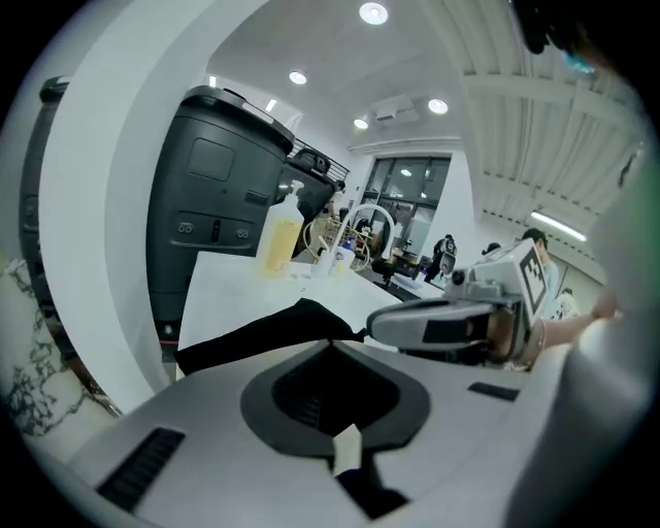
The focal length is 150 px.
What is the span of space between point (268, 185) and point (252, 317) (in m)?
0.587

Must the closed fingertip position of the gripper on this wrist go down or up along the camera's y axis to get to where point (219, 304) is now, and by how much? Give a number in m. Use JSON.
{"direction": "down", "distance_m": 0.033}

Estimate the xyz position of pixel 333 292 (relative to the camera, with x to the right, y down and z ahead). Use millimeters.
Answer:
(15, 109, 590)

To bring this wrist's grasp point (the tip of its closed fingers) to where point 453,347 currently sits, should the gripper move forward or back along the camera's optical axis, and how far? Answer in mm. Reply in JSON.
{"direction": "back", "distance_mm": 20}

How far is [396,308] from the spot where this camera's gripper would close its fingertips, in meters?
0.058

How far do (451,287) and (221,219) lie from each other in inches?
27.82

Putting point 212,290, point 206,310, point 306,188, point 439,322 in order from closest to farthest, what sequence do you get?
point 439,322
point 206,310
point 212,290
point 306,188

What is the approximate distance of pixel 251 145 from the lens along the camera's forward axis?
1.599ft

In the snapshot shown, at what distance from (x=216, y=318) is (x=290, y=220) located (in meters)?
0.312

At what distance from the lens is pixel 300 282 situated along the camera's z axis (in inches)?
22.57

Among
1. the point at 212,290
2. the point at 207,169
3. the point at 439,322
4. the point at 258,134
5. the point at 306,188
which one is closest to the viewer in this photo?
the point at 439,322

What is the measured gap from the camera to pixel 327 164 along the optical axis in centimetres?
111.5

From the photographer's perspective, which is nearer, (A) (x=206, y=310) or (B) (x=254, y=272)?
(A) (x=206, y=310)

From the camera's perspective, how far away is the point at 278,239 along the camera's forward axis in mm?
438

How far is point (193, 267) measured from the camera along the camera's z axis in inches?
19.58

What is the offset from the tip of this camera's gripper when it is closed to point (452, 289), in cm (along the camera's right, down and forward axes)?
(13.5, -2.4, 4.3)

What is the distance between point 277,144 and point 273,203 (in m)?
0.275

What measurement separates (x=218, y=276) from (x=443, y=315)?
471 millimetres

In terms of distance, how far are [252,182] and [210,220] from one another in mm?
227

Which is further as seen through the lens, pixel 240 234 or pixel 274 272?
pixel 240 234

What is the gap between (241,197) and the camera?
1.822ft

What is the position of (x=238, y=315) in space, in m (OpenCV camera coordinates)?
(-0.193, 0.108, 0.295)

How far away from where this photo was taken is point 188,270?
1.587ft

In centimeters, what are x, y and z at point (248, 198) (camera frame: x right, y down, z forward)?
(-34.0, -27.4, 57.7)

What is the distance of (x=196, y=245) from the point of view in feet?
1.591

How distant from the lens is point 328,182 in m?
1.173

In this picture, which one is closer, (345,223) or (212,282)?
(212,282)
